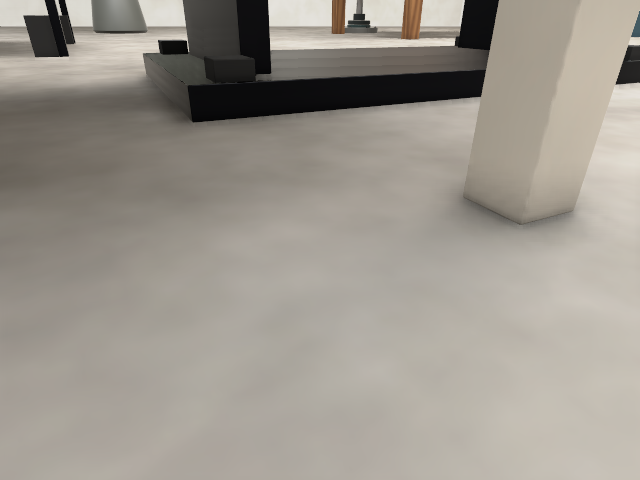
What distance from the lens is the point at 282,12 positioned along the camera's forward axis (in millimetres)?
7094

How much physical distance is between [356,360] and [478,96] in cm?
74.8

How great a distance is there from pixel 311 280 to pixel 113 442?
0.123m

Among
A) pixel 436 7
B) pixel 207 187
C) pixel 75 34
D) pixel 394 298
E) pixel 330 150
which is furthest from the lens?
pixel 436 7

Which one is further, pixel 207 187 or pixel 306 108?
pixel 306 108

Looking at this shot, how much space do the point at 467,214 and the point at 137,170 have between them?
306 millimetres

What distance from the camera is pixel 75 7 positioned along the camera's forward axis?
5.851 metres

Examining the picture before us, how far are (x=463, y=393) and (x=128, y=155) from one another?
0.411m

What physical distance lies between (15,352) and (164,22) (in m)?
7.453

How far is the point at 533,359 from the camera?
0.597ft

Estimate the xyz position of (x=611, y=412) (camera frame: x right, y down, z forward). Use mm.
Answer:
(111, 66, 158)

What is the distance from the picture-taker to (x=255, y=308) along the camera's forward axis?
21.2 centimetres

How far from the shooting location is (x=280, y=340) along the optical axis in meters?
0.191

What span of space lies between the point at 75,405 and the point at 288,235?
159 millimetres

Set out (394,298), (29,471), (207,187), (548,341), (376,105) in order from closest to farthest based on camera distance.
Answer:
1. (29,471)
2. (548,341)
3. (394,298)
4. (207,187)
5. (376,105)

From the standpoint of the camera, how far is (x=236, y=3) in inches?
24.10

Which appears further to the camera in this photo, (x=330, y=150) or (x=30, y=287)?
(x=330, y=150)

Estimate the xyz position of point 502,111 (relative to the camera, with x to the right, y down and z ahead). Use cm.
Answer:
(13.0, -9.1, 29.3)

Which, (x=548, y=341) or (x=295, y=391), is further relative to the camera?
(x=548, y=341)

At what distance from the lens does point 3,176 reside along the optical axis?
38.2cm

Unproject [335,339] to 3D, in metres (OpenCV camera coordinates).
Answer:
(0.007, 0.046, 0.192)

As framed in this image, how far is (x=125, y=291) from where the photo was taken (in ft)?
0.736

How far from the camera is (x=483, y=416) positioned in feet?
0.511
